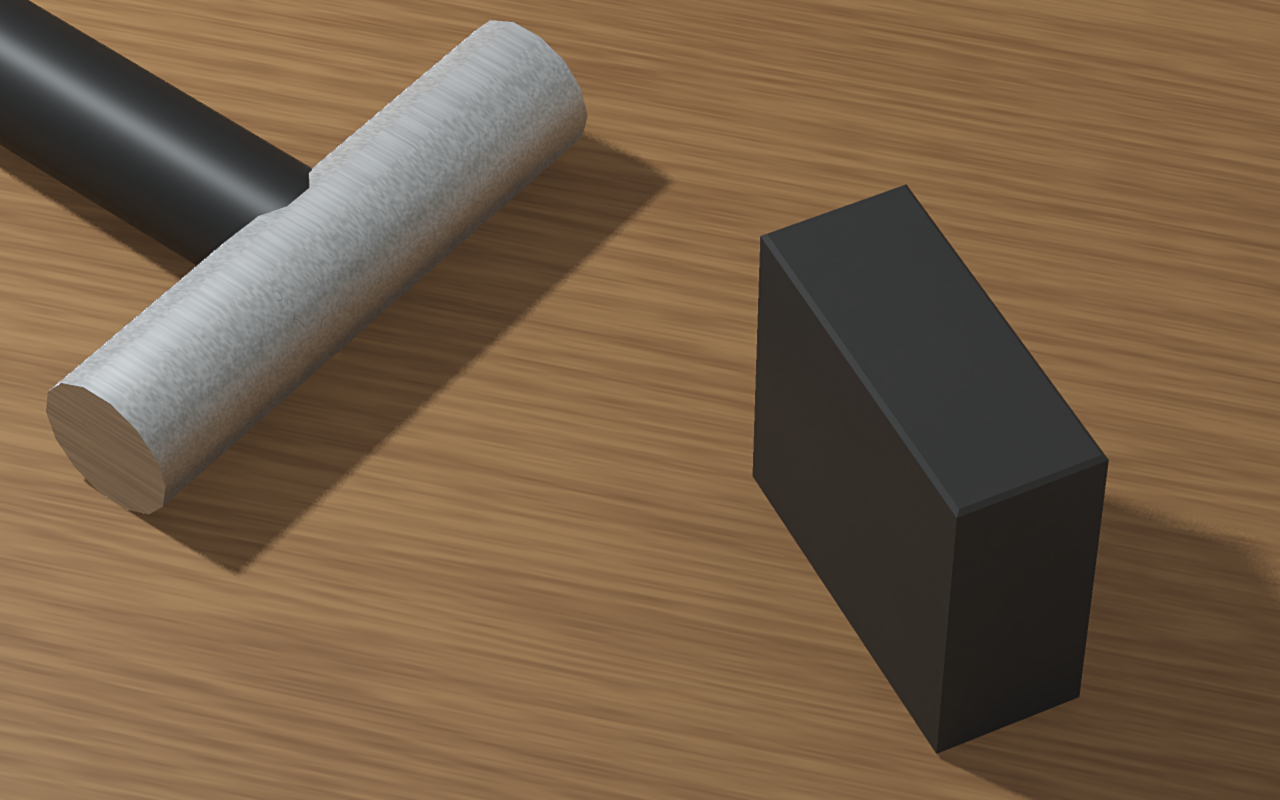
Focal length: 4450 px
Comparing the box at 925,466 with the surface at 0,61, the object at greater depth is the surface at 0,61.
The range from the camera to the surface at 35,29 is seventy-eight centimetres.
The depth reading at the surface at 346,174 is seventy-six centimetres.
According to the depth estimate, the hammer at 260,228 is seventy-five centimetres from the camera.
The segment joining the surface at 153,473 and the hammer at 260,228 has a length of five centimetres.
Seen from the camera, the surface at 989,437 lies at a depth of sixty-seven centimetres.
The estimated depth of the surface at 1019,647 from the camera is seventy centimetres.
